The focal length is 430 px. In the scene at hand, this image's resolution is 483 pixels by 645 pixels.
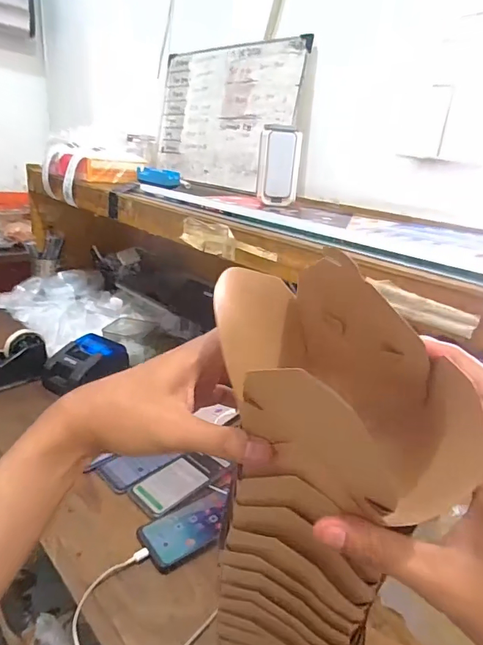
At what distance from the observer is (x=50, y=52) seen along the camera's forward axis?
6.984 ft

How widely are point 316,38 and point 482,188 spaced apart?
56.8 cm

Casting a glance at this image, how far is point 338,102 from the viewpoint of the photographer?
1.086 m

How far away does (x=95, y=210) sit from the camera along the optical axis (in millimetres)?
1070

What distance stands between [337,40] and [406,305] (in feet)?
2.789

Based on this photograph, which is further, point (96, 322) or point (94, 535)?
point (96, 322)

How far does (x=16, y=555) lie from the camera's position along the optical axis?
0.831 feet

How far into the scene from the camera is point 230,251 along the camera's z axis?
751mm

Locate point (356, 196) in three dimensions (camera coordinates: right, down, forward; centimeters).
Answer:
(30.4, -33.2, 112.8)

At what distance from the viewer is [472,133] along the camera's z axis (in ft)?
2.917

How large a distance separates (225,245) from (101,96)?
1523 millimetres

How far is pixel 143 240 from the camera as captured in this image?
1582 mm

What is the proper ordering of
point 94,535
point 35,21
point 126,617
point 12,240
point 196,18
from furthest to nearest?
1. point 35,21
2. point 12,240
3. point 196,18
4. point 94,535
5. point 126,617

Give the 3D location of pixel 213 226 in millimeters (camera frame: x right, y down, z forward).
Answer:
(-51, -172, 766)

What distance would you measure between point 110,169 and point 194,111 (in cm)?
40.6

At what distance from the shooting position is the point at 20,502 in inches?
9.81

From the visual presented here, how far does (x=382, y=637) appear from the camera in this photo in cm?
51.0

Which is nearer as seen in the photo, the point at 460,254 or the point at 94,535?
the point at 94,535

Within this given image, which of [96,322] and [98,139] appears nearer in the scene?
[96,322]

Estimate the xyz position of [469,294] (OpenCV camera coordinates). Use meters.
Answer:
(0.265, -0.032, 0.495)

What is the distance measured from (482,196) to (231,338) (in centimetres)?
88.7

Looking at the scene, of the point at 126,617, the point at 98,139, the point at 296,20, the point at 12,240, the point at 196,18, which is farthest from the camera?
the point at 12,240

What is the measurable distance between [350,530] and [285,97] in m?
1.149
